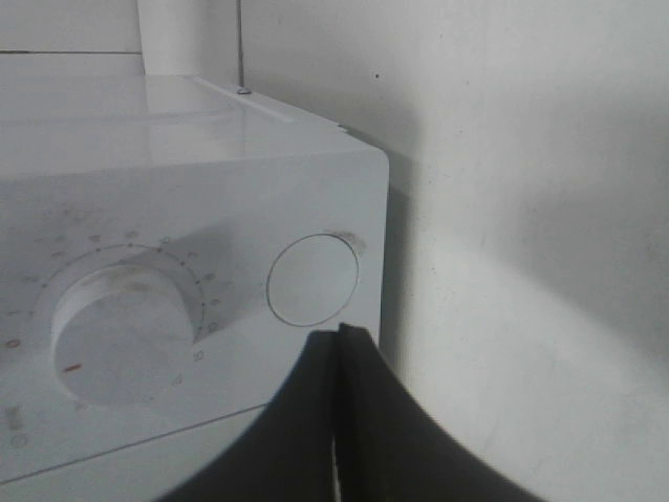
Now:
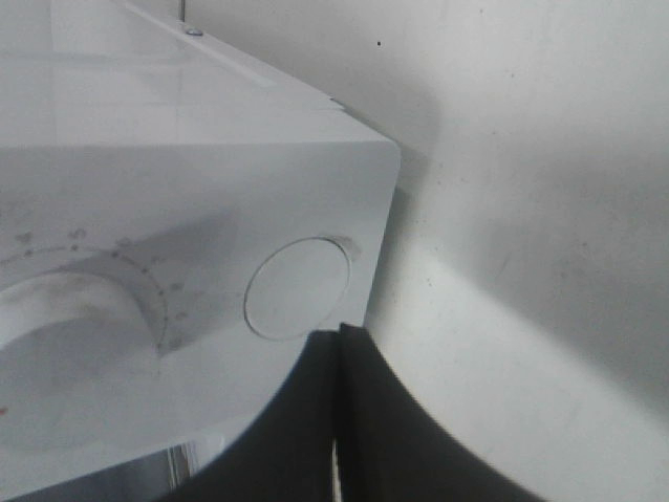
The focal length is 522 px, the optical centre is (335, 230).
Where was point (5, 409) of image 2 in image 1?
[80, 364]
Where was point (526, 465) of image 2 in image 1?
[525, 422]
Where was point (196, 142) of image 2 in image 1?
[213, 160]
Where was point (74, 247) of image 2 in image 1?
[130, 245]
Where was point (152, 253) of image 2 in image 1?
[187, 249]
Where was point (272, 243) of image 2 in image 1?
[284, 240]
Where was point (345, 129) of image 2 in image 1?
[340, 144]
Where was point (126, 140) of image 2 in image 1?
[161, 163]
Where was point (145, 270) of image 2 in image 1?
[183, 263]
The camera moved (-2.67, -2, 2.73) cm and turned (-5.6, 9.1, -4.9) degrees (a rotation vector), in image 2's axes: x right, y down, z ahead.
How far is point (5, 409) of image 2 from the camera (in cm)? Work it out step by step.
In image 1: (80, 364)
Lens distortion: small
Without the rotation = (80, 364) rotated by (5.6, -9.1, 4.9) degrees = (-36, 294)
Parallax in y = 294 - 409 = -115 px
Pixels from centre = 294 - 230 = 64 px
Depth = (focal length × move down - pixels from centre × move ahead) / parallax = (522 × (-2) - 64 × 2.73) / (-115) = (-1044 - 174.72) / (-115) = -1218.72 / (-115) = 10.6 cm
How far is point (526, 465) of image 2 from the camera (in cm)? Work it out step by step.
In image 1: (525, 422)
Lens distortion: small
Without the rotation = (525, 422) rotated by (5.6, -9.1, 4.9) degrees = (418, 370)
Parallax in x = 418 - 526 = -108 px
Pixels from centre = 418 - 335 = 83 px
Depth = (focal length × move right - pixels from centre × move ahead) / parallax = (522 × (-2.67) - 83 × 2.73) / (-108) = (-1393.74 - 226.59) / (-108) = -1620.33 / (-108) = 15.0 cm
